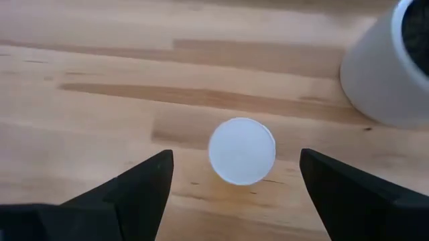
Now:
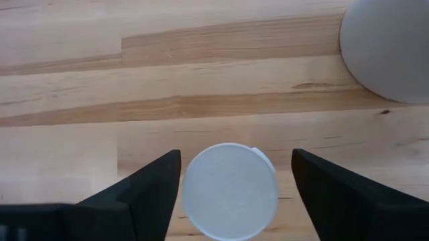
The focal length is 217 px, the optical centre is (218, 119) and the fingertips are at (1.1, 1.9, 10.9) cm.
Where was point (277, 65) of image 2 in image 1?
[289, 79]
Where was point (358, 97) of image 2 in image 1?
[348, 114]
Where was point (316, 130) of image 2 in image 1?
[313, 134]
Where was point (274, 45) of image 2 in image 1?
[289, 64]
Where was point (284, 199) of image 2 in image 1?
[278, 183]
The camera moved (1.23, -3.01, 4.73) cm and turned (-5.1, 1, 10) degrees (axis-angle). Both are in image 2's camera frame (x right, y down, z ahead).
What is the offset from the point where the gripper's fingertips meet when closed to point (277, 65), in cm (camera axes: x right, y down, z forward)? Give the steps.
Same point in image 1: (289, 79)
Lens distortion: small
Corrected for the turn = (289, 79) rotated by (5.1, -1, -10) degrees = (277, 47)
Disparity in y = 47 - 65 = -18 px
Pixels from centre = 47 - 119 = -72 px
Depth = (focal length × move down - pixels from centre × move ahead) / disparity = (217 × (-3.01) - (-72) × 4.73) / (-18) = (-653.17 - (-340.56)) / (-18) = -312.61 / (-18) = 17.4 cm
Right of the camera = (x - centre x) × depth / focal length = (277 - 218) × 17.4 / 217 = 4.7 cm
Down from the camera = (y - centre y) × depth / focal length = (65 - 119) × 17.4 / 217 = -4.3 cm
Offset = (right, down, depth) - fingertips = (4.7, -4.3, 17.4) - (1.1, 1.9, 10.9) = (3.6, -6.2, 6.5) cm
Would closing now pinch that exact spot? no
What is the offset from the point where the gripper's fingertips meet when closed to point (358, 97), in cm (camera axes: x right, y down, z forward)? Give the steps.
Same point in image 1: (348, 114)
Lens distortion: small
Corrected for the turn = (348, 114) rotated by (5.1, -1, -10) degrees = (340, 73)
Disparity in y = 73 - 97 = -24 px
Pixels from centre = 73 - 119 = -46 px
Depth = (focal length × move down - pixels from centre × move ahead) / disparity = (217 × (-3.01) - (-46) × 4.73) / (-24) = (-653.17 - (-217.58)) / (-24) = -435.59 / (-24) = 18.1 cm
Right of the camera = (x - centre x) × depth / focal length = (358 - 218) × 18.1 / 217 = 11.7 cm
Down from the camera = (y - centre y) × depth / focal length = (97 - 119) × 18.1 / 217 = -1.8 cm
Offset = (right, down, depth) - fingertips = (11.7, -1.8, 18.1) - (1.1, 1.9, 10.9) = (10.6, -3.7, 7.2) cm
Would closing now pinch that exact spot? no
